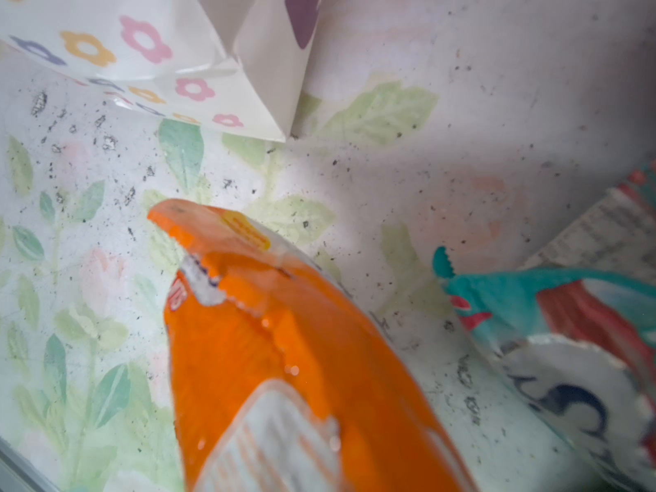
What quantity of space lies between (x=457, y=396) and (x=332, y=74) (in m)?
0.163

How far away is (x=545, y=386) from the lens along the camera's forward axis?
3.17 inches

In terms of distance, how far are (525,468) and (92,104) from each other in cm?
31.3

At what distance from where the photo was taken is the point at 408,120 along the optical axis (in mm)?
142

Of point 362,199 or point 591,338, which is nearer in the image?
point 591,338

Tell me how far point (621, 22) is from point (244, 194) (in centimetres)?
17.7

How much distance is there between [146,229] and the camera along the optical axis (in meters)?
0.165

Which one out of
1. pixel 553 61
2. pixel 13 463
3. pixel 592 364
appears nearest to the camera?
pixel 592 364

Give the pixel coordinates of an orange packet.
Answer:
[287, 354]

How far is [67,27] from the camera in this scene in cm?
7.5

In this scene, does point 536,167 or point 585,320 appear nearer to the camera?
point 585,320

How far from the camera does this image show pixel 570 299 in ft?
0.284

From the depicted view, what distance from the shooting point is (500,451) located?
0.135 m

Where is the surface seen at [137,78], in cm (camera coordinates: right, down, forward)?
(-6.8, -5.5, 9.3)

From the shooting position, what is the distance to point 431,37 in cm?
14.1

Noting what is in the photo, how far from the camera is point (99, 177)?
171 millimetres

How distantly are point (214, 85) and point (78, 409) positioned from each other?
0.229m

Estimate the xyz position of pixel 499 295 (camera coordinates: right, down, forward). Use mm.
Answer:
(50, 14, 86)
